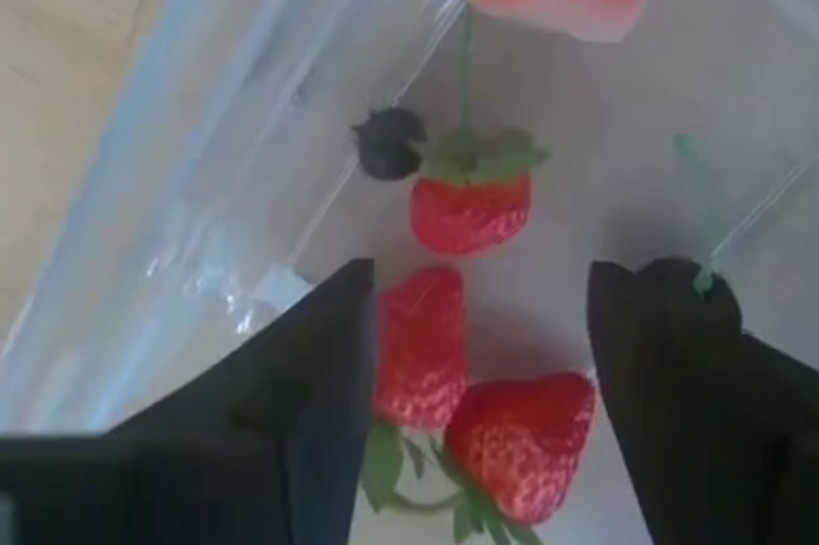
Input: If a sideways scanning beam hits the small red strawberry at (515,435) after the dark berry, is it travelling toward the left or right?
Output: right
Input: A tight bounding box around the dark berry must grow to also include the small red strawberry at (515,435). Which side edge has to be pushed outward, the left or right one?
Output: right
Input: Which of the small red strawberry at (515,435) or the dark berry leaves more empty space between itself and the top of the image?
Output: the small red strawberry
